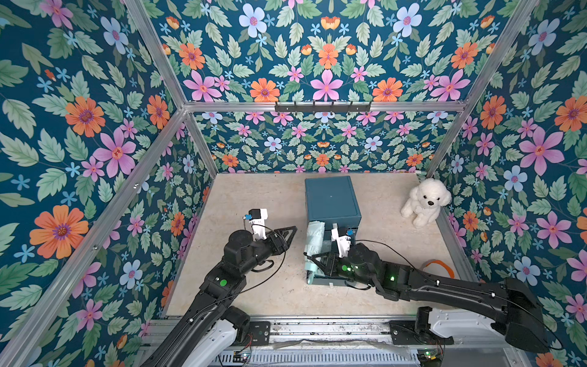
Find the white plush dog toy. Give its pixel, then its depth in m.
(426, 200), 0.906 m
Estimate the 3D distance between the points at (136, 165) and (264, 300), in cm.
63.1
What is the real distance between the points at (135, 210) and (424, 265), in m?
1.063
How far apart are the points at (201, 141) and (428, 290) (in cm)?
108.3
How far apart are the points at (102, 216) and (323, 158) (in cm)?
89.5
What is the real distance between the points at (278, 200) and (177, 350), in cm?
74.1
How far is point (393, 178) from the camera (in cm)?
122.9
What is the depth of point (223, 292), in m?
0.506
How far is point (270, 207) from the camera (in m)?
1.122
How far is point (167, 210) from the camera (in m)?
0.892
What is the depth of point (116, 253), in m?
0.660
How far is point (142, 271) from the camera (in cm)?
75.8
